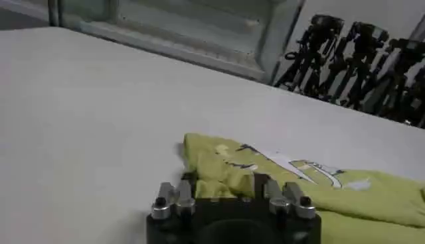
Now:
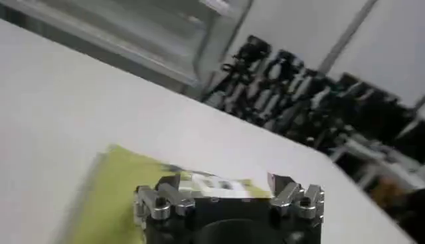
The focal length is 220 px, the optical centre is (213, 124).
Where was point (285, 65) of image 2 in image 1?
[359, 42]
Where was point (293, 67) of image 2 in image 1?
[373, 41]
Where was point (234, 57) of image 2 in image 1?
[298, 43]
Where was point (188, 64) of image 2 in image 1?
[250, 59]
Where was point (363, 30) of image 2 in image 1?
out of view
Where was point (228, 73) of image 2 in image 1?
[293, 61]
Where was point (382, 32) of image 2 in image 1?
out of view
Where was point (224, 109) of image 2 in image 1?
hidden
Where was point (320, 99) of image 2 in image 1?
[416, 74]
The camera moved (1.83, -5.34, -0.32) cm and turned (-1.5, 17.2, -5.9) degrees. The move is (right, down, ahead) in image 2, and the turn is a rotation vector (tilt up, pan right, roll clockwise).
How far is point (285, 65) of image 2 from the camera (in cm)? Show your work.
In image 1: (359, 42)
Lens distortion: small
Corrected for the turn = (359, 42) rotated by (1.5, -17.2, 5.9) degrees = (285, 57)
Disparity in y = 57 − 65 = -8 px, too small to triangulate
Depth ≈ 135.4 cm
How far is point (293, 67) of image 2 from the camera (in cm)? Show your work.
In image 1: (373, 41)
Lens distortion: small
Corrected for the turn = (373, 41) rotated by (1.5, -17.2, 5.9) degrees = (295, 59)
Disparity in y = 59 − 67 = -8 px, too small to triangulate
Depth ≈ 134.1 cm
